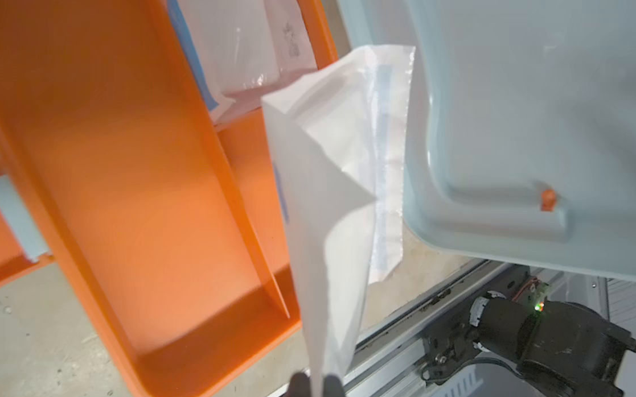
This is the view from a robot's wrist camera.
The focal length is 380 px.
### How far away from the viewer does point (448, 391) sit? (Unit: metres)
~0.494 m

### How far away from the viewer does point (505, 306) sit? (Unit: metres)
~0.466 m

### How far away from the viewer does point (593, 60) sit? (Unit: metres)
~0.172 m

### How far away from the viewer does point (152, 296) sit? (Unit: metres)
~0.207 m

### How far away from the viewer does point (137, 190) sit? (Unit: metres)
~0.200 m

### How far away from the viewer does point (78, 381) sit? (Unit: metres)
~0.274 m

